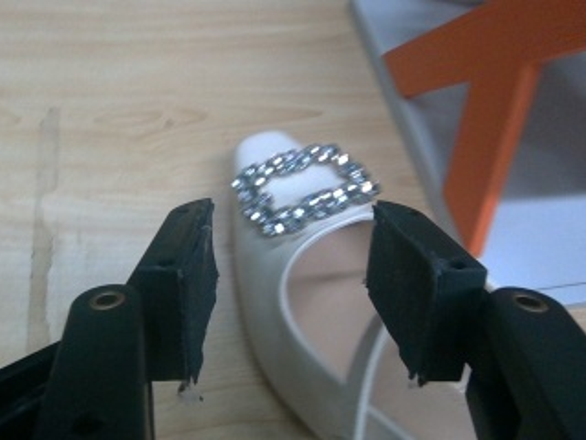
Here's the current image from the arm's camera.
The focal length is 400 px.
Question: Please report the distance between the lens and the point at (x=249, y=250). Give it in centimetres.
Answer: 17 centimetres

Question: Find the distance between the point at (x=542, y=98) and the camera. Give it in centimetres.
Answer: 30 centimetres

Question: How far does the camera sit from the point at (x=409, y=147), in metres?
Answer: 0.25 metres

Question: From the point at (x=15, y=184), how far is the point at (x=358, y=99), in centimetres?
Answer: 21 centimetres

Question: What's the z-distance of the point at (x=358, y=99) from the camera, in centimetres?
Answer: 27 centimetres

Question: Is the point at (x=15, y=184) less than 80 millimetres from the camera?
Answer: no

